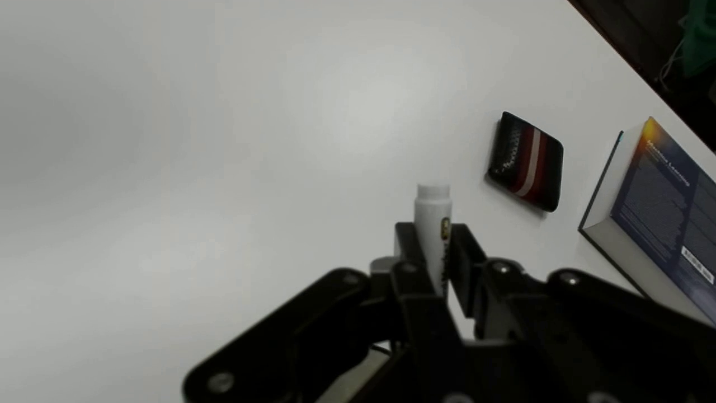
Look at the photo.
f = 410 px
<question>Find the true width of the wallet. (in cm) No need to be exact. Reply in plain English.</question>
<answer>Close to 9 centimetres.</answer>
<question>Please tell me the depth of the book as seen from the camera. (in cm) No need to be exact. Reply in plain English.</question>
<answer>51 centimetres.</answer>
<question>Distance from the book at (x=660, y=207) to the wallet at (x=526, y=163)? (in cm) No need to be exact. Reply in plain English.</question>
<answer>Around 20 centimetres.</answer>
